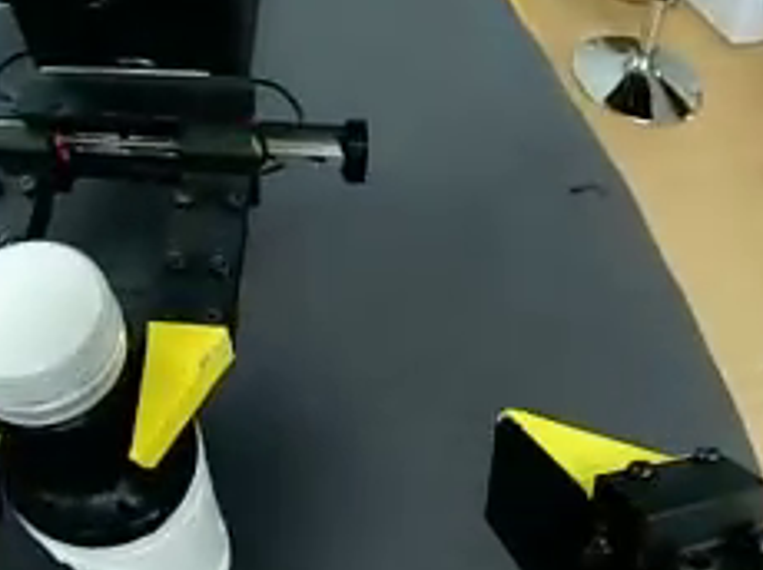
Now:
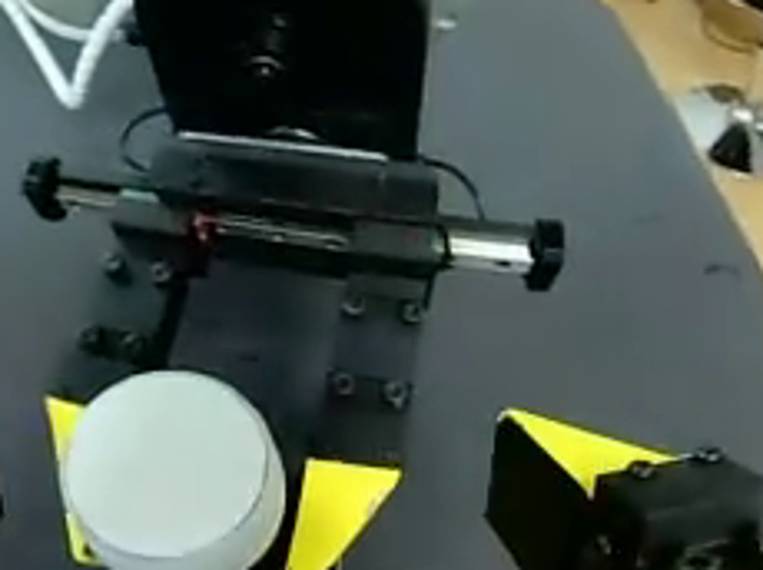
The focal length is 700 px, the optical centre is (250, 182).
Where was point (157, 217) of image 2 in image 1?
[24, 138]
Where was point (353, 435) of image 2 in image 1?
[186, 301]
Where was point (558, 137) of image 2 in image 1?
[427, 79]
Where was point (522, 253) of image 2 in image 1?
[335, 149]
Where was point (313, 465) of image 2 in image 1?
[153, 327]
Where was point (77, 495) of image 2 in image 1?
out of view
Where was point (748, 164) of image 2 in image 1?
[647, 110]
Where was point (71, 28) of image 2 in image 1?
out of view
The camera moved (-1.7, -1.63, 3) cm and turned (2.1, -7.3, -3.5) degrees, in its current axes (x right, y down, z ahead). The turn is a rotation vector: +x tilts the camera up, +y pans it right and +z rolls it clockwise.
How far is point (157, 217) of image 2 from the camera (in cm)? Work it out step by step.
In image 1: (24, 138)
Lens distortion: too large to triangulate
Estimated depth ≈ 18.2 cm
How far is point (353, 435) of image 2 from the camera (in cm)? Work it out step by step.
In image 1: (186, 301)
Lens distortion: too large to triangulate
Estimated depth ≈ 14.2 cm
